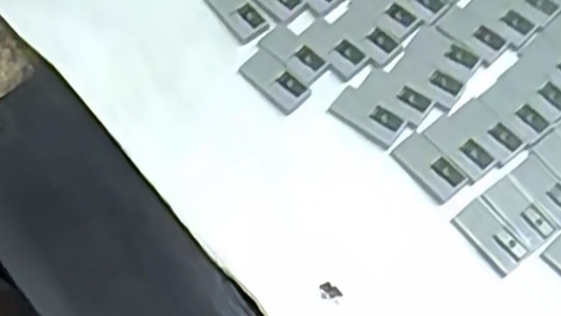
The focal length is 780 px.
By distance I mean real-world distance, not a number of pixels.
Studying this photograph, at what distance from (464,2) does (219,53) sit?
0.10 metres

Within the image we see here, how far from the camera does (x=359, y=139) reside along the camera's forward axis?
29.7cm

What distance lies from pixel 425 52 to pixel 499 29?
32mm

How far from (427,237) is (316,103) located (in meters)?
0.07

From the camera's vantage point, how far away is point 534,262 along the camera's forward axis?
0.910 ft

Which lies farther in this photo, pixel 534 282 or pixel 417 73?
pixel 417 73

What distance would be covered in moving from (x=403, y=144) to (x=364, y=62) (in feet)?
0.12

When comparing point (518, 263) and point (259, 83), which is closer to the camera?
point (518, 263)

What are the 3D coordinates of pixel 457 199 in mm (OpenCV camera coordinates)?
(65, 15, 285)

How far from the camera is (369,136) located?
298mm

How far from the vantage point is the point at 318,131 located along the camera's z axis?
298 millimetres

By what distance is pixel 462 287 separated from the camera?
0.28 m

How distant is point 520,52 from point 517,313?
0.10 m

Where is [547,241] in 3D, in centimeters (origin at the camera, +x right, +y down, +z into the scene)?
(9.6, 3.0, 28.0)

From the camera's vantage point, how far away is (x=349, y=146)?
0.29 metres

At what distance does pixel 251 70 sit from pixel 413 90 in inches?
2.49

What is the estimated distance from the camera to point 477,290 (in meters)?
0.27

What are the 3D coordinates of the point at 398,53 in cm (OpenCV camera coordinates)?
(4.6, -4.1, 30.8)

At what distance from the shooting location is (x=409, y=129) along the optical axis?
11.67 inches

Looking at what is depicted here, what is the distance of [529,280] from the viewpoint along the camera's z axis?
27.6cm

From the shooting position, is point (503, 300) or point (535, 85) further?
point (535, 85)
